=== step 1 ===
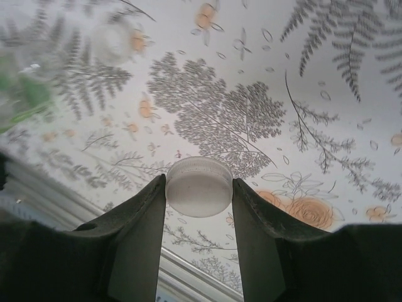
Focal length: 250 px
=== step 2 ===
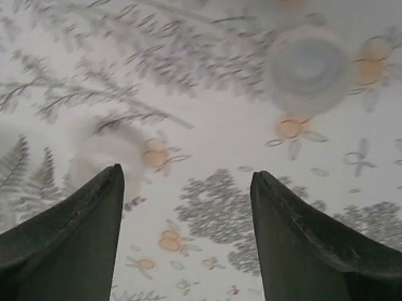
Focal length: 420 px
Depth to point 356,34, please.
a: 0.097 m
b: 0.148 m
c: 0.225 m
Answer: b
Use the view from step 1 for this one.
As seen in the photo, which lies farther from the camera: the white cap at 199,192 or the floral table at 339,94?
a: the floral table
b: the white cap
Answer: a
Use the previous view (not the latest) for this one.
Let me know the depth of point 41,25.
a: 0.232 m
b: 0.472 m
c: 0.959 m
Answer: a
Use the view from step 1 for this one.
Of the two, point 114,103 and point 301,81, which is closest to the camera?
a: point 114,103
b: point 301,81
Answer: b
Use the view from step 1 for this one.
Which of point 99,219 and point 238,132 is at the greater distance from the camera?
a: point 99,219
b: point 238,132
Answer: b
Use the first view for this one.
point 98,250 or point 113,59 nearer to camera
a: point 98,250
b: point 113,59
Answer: a
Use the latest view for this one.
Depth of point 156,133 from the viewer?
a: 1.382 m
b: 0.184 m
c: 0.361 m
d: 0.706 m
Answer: b
